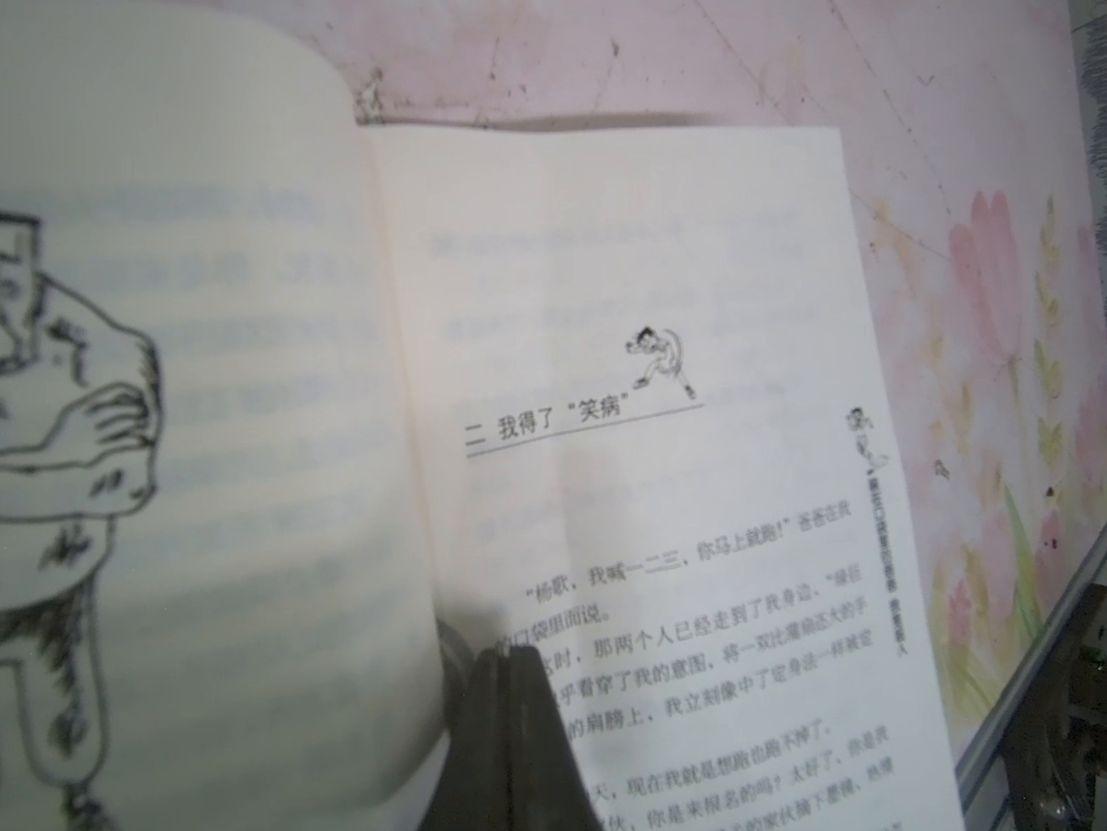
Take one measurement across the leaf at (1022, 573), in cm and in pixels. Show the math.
Real size ≈ 8.1 cm
Endpoints: (1013, 500), (1032, 641)
Size in pixels = √((1032 − 1013)² + (641 − 500)²) = 142 px
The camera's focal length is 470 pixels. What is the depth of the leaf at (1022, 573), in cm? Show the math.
Distance from the camera = focal length × real size ÷ size in pixels = 470 × 8.1 ÷ 142 = 26.8 cm
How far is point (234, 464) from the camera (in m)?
0.068
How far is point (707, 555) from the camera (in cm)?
11.9
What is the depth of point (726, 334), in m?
0.124
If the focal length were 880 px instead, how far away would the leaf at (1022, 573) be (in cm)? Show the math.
Distance from the camera = focal length × real size ÷ size in pixels = 880 × 8.1 ÷ 142 = 50.2 cm
